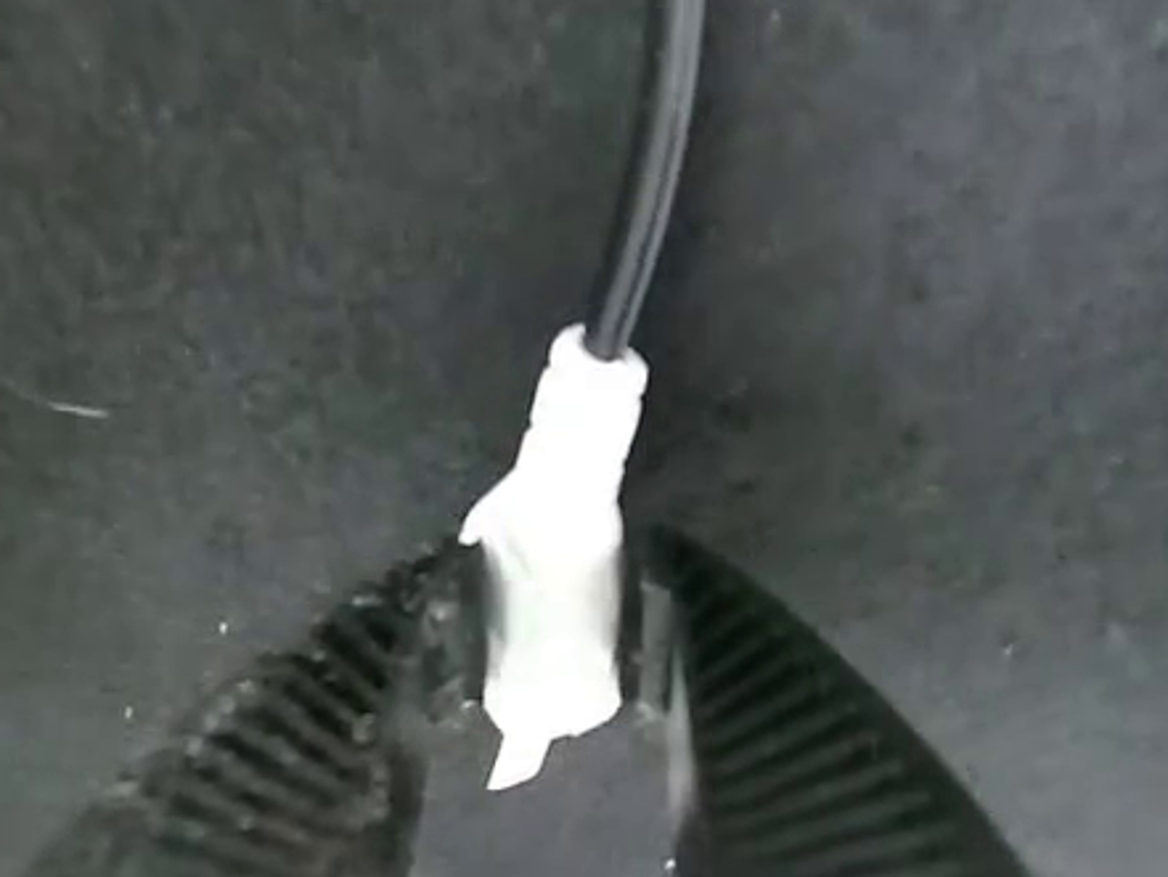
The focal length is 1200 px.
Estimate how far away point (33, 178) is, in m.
0.109
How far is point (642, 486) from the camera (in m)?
0.127
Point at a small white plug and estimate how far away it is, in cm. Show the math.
Location: (546, 525)
Endpoints: (486, 553), (621, 565)
Apparent span = √((621 - 486)² + (565 - 553)²) = 136 px
Physical span ≈ 1.4 cm
Distance = focal length × physical span / apparent span = 1200 × 1.4 / 136 = 12.4 cm
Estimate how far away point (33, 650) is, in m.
0.151
